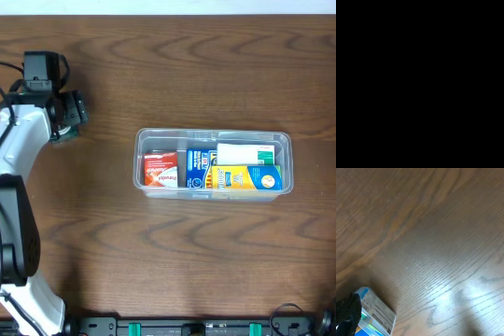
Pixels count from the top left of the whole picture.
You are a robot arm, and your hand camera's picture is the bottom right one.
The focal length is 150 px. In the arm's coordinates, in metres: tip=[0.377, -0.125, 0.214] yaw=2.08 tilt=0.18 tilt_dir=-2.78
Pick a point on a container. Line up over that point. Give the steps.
Container: at (373, 312)
Where the gripper would land: (433, 241)
Error right in the image ≈ -0.121 m
Error up in the image ≈ -0.140 m
Image right, in the arm's axes = (cos(yaw), sin(yaw)) = (cos(2.08), sin(2.08)) = (-0.487, 0.873)
Image up, in the arm's axes = (-sin(yaw), cos(yaw)) = (-0.873, -0.487)
Move = error right × image right + error up × image up = -0.121 × (-0.487, 0.873) + (-0.140) × (-0.873, -0.487) = (0.181, -0.037) m
New position = tip + move = (0.377, -0.125) + (0.181, -0.037) = (0.558, -0.162) m
Distance to move = √(0.181² + (-0.037)²) = 0.185 m
Lined up before moving (within 0.02 m)? 0.185 ≥ 0.02, so no
